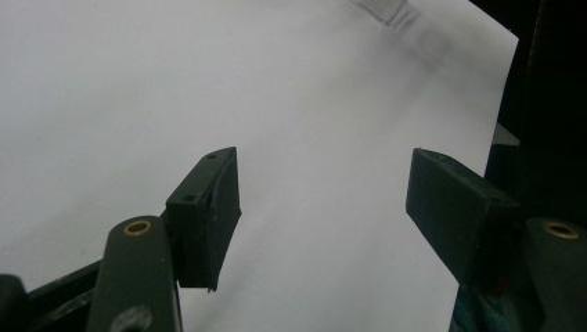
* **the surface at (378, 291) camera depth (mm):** 182
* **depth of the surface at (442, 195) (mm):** 90
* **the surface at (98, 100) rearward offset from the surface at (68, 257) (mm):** 42
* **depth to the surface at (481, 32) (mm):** 430
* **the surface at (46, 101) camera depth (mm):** 166
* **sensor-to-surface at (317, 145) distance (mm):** 221
